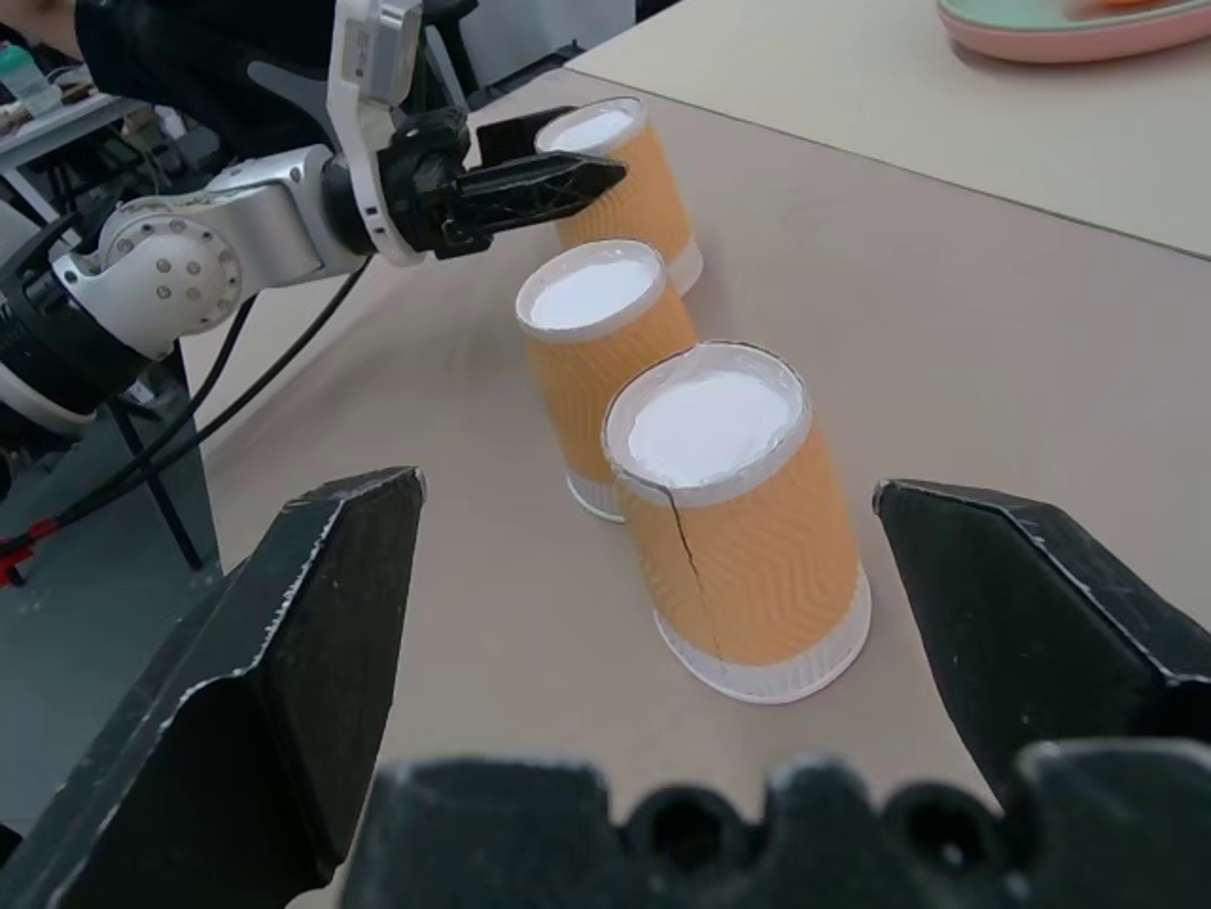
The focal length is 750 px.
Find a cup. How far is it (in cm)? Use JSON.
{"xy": [729, 491], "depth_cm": 17.3}
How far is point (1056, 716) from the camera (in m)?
0.07
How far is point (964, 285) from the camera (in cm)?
31.8
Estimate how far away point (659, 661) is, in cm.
23.6
